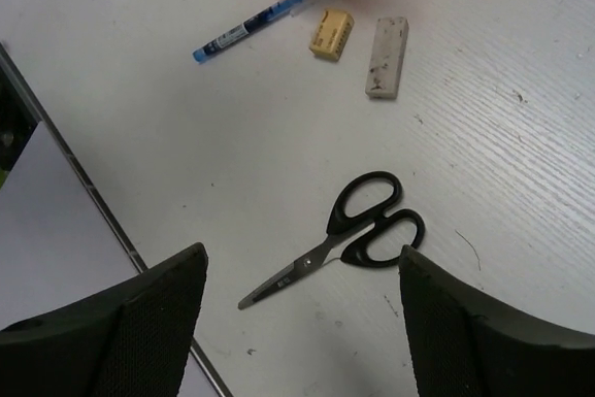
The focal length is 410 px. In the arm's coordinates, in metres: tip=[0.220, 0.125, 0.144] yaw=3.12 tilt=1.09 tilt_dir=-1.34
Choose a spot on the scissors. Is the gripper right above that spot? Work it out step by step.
Scissors: at (366, 220)
Spot straight below the gripper: (392, 260)
Gap right in the image ≈ -0.017 m
Gap up in the image ≈ 0.027 m
Image right, in the arm's axes = (cos(yaw), sin(yaw)) = (cos(3.12), sin(3.12)) = (-1.000, 0.022)
Image up, in the arm's axes = (-sin(yaw), cos(yaw)) = (-0.022, -1.000)
Move = gap right * image right + gap up * image up = -0.017 * (-1.000, 0.022) + 0.027 * (-0.022, -1.000) = (0.016, -0.027) m
Target = tip + move = (0.220, 0.125) + (0.016, -0.027) = (0.236, 0.098) m
Distance to move = sqrt(0.016^2 + (-0.027)^2) = 0.031 m
Lined up (within 0.02 m)? 0.031 >= 0.02, so no
